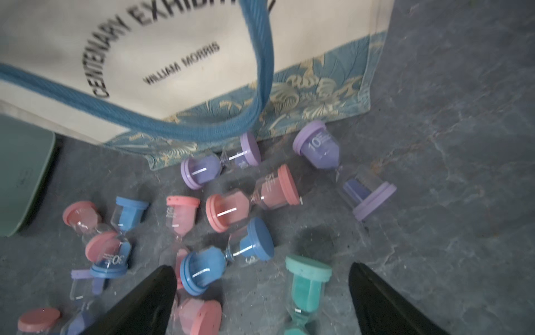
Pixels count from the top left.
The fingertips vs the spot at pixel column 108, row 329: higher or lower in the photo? Higher
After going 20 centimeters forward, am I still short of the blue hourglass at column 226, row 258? No
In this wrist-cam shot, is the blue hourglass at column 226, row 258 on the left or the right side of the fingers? Left
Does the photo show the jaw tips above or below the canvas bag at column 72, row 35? Below
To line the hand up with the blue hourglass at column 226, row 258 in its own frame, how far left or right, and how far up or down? Left by 4.2 centimeters, down by 9.2 centimeters
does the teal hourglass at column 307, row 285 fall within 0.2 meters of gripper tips Yes
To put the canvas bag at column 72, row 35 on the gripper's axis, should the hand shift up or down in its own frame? Up
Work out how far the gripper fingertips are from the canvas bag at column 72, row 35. Roughly 18.9 centimeters
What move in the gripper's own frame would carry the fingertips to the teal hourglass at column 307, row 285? Right by 3.9 centimeters, down by 7.5 centimeters, forward by 4.3 centimeters
